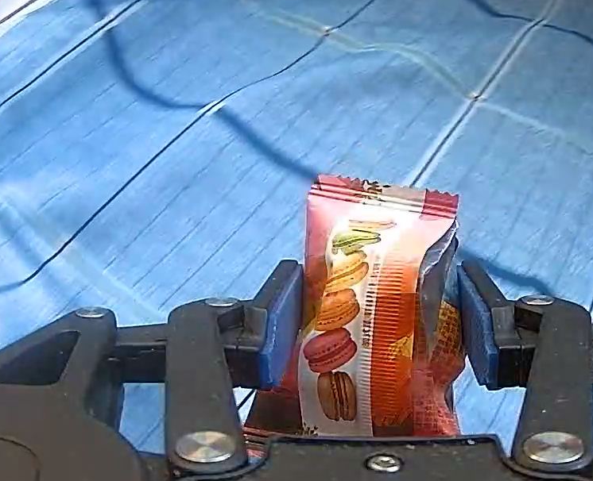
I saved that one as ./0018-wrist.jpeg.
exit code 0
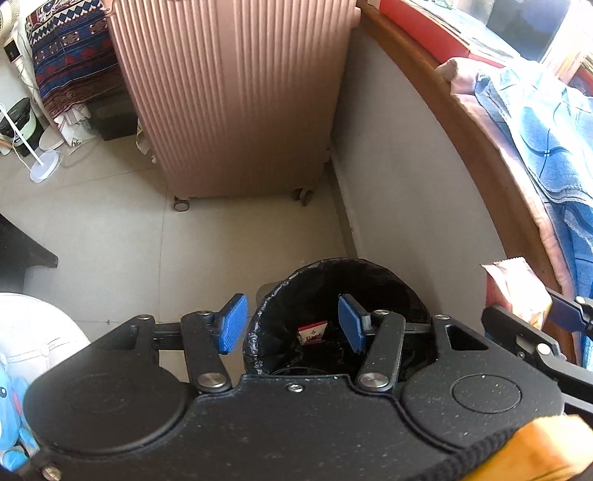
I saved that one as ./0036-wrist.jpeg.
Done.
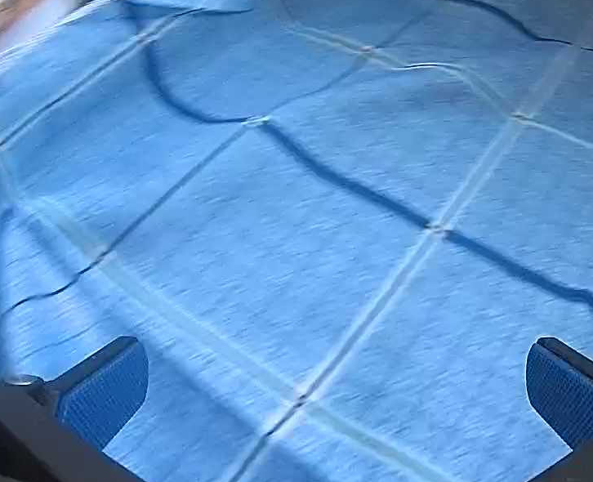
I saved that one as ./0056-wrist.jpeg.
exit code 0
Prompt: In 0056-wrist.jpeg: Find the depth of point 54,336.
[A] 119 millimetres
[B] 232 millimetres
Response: [B]

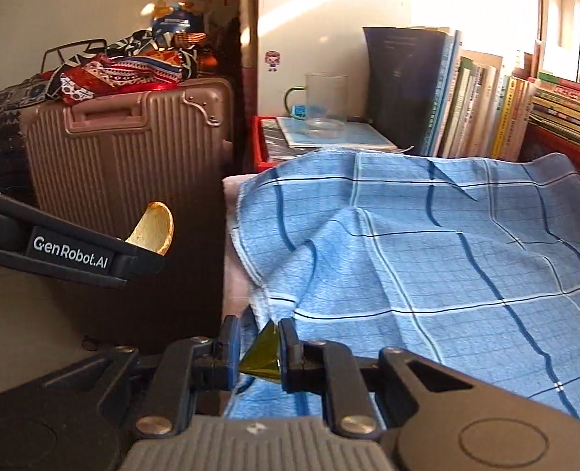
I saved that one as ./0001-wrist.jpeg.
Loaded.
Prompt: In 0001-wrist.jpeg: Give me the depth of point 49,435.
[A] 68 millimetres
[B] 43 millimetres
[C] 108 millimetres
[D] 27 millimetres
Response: [B]

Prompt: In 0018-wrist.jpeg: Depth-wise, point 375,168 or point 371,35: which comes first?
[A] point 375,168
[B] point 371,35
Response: [A]

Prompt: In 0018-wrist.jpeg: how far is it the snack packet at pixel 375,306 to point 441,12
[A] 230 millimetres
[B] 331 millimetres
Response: [B]

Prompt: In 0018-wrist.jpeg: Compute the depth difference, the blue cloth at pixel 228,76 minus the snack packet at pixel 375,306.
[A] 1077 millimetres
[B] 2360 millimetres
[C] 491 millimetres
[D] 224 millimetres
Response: [D]

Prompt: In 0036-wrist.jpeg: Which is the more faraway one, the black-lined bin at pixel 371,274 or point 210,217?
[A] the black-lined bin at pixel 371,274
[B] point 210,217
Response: [B]

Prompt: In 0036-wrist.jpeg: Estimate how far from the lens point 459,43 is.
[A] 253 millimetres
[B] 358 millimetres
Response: [A]

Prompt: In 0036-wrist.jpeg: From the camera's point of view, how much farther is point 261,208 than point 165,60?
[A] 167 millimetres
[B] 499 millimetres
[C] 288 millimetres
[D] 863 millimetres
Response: [B]

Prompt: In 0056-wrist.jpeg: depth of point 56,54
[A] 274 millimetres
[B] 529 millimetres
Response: [A]

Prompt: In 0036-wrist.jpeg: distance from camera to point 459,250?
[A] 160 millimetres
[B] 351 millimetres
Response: [B]

